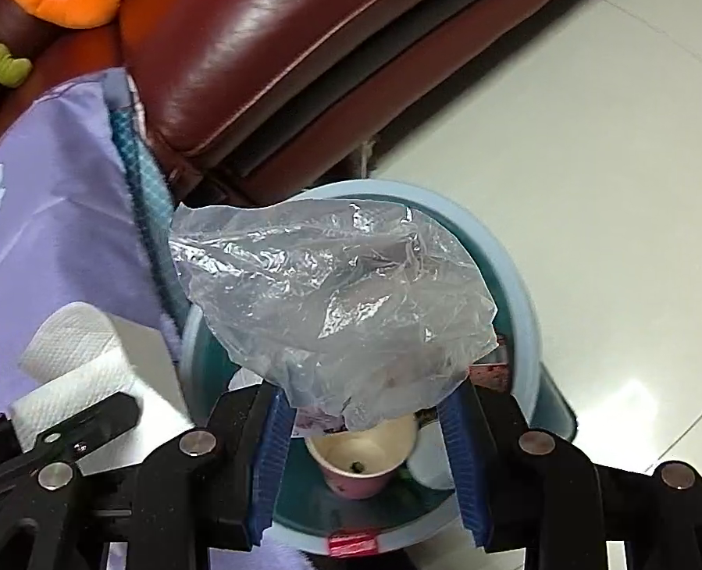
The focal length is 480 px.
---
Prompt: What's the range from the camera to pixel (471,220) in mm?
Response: 273 millimetres

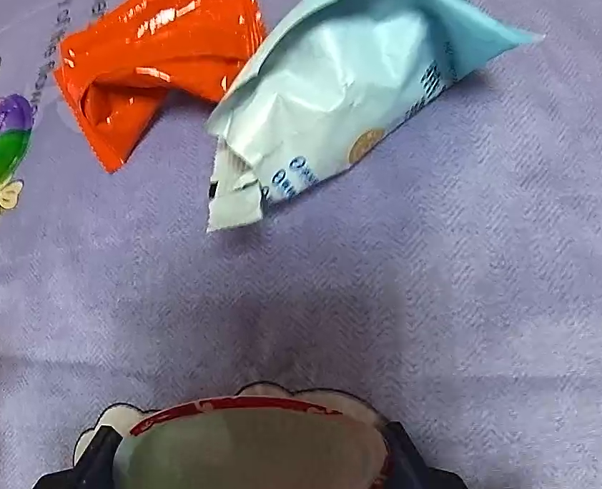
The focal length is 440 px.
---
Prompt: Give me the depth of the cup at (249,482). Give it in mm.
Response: 92 millimetres

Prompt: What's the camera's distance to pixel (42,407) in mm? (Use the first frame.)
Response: 185 millimetres

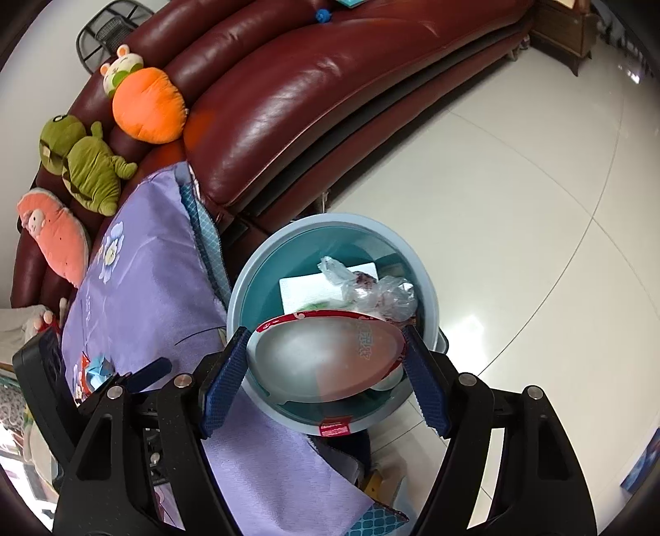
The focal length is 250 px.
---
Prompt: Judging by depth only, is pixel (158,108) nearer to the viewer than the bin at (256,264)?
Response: nope

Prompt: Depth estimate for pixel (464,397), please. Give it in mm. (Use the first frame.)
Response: 95 millimetres

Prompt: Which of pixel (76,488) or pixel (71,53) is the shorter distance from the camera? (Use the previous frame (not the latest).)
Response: pixel (76,488)

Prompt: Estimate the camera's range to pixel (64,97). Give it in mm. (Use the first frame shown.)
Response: 468 millimetres

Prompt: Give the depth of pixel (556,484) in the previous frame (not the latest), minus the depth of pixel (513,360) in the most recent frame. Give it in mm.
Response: -372 millimetres

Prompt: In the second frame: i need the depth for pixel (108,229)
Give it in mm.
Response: 166 millimetres

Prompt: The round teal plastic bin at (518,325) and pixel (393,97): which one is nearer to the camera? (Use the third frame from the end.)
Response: the round teal plastic bin at (518,325)

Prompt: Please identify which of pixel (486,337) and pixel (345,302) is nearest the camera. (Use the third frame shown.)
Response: pixel (345,302)

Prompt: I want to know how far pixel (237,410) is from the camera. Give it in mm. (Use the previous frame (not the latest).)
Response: 90 millimetres

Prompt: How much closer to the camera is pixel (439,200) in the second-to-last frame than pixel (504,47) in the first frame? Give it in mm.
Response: 687 millimetres

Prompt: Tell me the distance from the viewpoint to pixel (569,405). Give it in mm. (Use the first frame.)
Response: 574 millimetres

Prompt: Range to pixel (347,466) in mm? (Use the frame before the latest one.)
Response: 96 millimetres

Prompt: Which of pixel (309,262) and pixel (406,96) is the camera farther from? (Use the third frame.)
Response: pixel (406,96)

